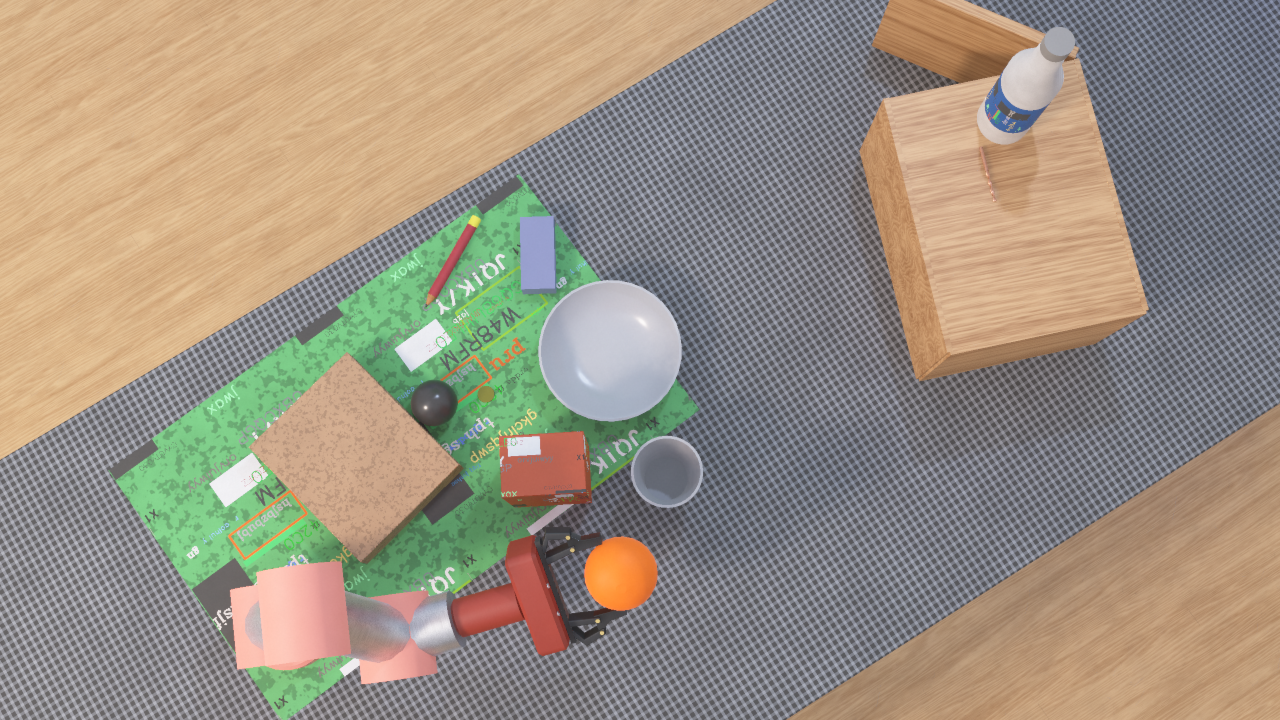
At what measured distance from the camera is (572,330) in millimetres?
1802

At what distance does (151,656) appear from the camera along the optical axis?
68.91 inches

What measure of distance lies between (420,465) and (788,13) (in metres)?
0.743

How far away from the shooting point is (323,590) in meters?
1.375

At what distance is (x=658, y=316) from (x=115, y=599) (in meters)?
0.740

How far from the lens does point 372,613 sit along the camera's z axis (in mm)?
1467

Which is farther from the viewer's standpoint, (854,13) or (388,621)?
(854,13)

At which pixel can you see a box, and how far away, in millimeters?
[545, 469], 1620 millimeters

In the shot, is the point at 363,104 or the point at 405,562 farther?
the point at 363,104

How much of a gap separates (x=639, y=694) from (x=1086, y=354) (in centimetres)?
68.8

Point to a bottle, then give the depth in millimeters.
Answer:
[1025, 88], 1502 millimeters

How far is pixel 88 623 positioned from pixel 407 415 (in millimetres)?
460

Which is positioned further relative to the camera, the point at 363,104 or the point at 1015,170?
the point at 363,104

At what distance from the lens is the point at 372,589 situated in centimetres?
176.0

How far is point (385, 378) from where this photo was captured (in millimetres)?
1803

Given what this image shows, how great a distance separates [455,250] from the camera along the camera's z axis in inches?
71.51

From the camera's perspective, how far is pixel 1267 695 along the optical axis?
101.75 inches

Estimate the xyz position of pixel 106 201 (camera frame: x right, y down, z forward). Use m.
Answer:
(-1.005, -0.298, 2.749)

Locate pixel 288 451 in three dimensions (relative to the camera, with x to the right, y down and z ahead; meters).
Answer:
(-0.419, 0.109, 1.742)
